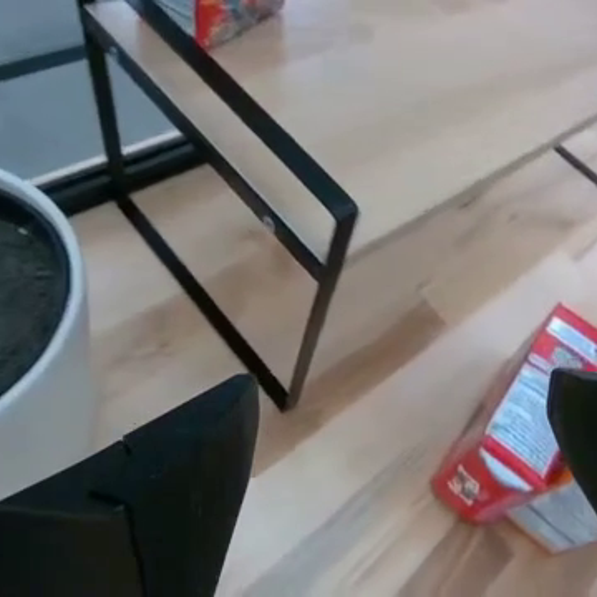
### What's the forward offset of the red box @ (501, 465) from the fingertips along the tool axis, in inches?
5.0 inches.

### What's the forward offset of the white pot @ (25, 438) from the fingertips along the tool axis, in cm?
7.0 centimetres.

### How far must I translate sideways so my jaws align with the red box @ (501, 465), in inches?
2.5 inches right.

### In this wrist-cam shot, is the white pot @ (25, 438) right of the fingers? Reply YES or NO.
NO.

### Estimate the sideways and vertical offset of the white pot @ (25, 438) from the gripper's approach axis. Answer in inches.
5.1 inches left, 2.3 inches down.

